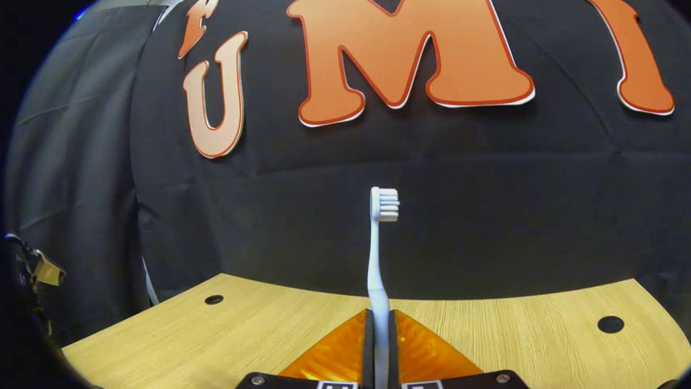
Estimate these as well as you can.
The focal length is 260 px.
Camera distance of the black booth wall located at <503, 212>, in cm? Approximately 34.1 cm.
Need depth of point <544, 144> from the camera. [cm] That's 28.3 cm.
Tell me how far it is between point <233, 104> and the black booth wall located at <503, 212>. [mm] I get 602 mm.
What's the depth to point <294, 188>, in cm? About 50.3 cm.
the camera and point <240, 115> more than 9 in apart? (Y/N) Y.
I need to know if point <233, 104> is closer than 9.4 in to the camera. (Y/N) N.
